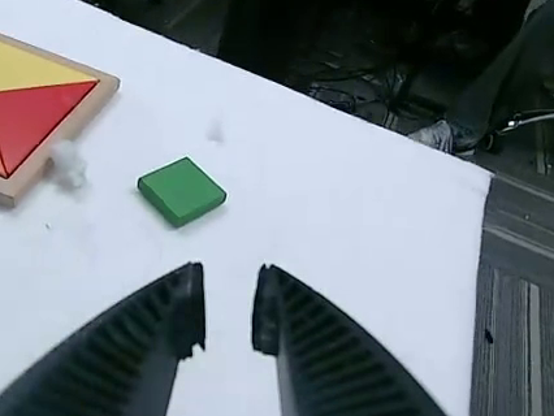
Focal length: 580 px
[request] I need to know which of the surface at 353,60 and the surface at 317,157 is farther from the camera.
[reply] the surface at 353,60
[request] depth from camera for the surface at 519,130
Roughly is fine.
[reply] approx. 6 ft
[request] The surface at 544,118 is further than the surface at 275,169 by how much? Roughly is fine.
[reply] approx. 5 ft
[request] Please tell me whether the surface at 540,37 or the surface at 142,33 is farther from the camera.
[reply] the surface at 540,37
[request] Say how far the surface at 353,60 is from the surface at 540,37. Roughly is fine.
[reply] approx. 2 ft
